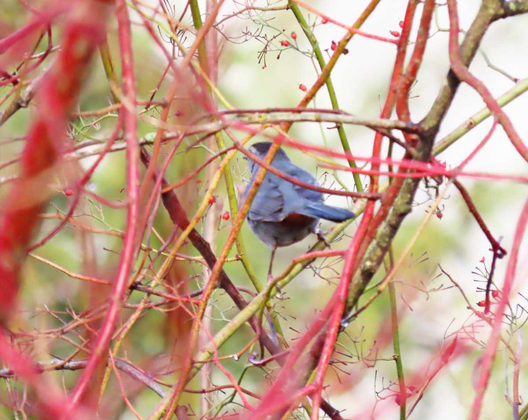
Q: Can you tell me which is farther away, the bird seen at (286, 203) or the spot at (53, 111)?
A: the bird seen at (286, 203)
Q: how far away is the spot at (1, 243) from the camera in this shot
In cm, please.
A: approximately 33.2 centimetres
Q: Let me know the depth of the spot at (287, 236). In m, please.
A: approximately 0.747 metres
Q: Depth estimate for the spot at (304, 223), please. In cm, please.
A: approximately 72.4 centimetres
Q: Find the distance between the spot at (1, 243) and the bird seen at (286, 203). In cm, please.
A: approximately 40.3 centimetres
